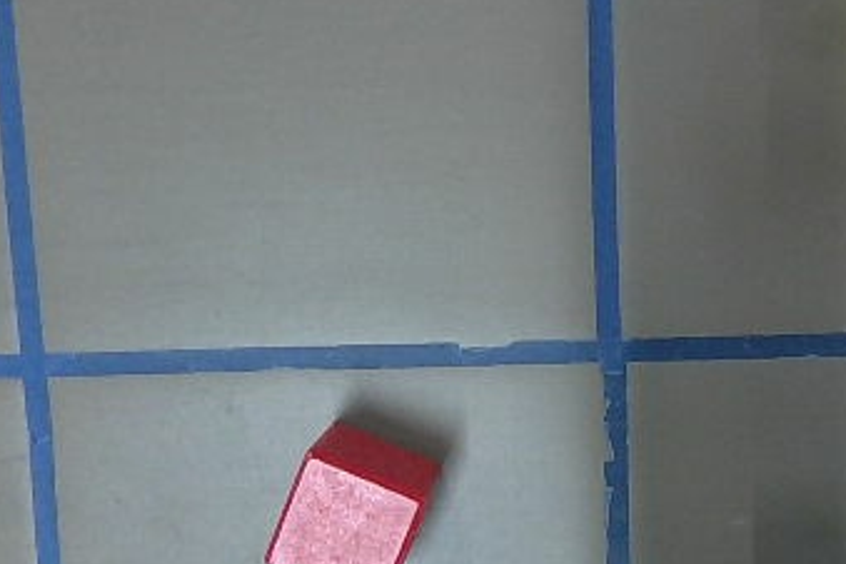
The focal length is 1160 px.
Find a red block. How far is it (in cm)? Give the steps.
Location: (363, 490)
Opposite edges: (293, 489), (414, 537)
Size in pixels = √((414 − 293)² + (537 − 489)²) = 130 px
Actual size ≈ 4.9 cm
Distance from the camera = focal length × actual size ÷ size in pixels = 1160 × 4.9 ÷ 130 = 43.7 cm
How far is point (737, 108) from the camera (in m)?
0.464
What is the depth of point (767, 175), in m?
0.467
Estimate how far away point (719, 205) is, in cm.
46.8
